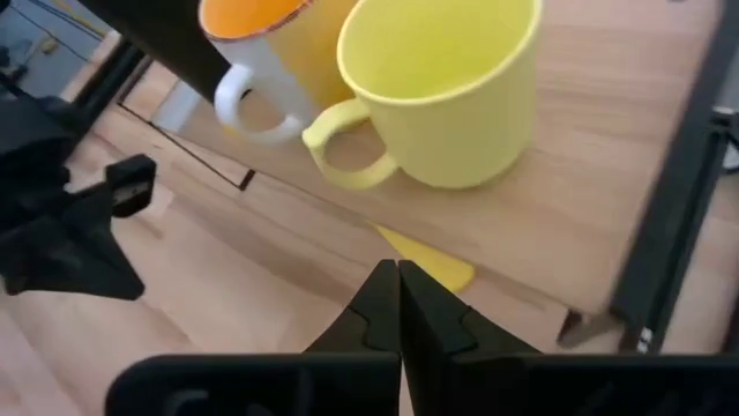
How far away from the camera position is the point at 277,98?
216 millimetres

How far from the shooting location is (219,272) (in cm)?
45.0

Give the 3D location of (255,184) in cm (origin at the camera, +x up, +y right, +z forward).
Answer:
(3.4, -14.5, 48.6)

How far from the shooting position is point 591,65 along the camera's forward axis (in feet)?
0.72

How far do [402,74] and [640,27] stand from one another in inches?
5.81

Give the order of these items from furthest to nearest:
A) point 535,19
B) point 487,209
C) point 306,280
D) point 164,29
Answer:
point 306,280, point 164,29, point 487,209, point 535,19

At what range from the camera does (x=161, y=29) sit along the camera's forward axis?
252 millimetres

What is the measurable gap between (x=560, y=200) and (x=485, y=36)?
0.09 m

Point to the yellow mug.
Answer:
(445, 86)

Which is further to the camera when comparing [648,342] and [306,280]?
[306,280]

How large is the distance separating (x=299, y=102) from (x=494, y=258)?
5.53 inches

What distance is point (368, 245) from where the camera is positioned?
0.40 m

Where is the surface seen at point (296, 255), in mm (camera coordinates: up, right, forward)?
(-51, -80, 422)

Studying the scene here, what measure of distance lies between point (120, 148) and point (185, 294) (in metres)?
0.33

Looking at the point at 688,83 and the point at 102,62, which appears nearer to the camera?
the point at 688,83

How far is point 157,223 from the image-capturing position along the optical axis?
52.3cm

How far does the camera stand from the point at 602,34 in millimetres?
224

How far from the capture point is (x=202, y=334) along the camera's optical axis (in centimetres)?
42.4
